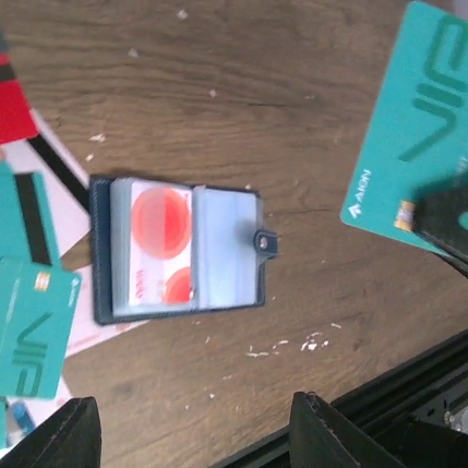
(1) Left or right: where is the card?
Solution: right
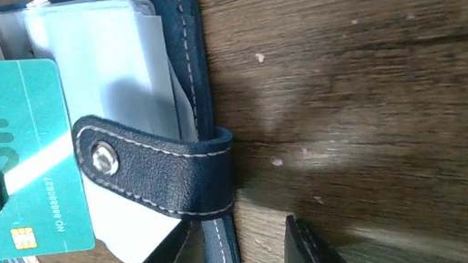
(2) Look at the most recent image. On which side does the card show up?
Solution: left
